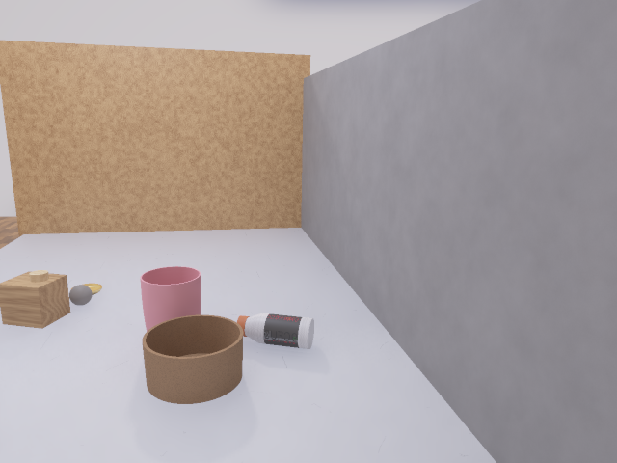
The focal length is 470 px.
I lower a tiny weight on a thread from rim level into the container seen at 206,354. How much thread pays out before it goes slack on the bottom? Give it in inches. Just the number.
2
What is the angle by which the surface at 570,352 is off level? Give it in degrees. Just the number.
90
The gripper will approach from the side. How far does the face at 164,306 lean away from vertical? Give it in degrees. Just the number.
2
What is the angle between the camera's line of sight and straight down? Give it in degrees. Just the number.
77
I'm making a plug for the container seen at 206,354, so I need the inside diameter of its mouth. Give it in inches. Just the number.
5
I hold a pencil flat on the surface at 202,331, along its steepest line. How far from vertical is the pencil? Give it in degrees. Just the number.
2
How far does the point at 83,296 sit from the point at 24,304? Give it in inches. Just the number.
4
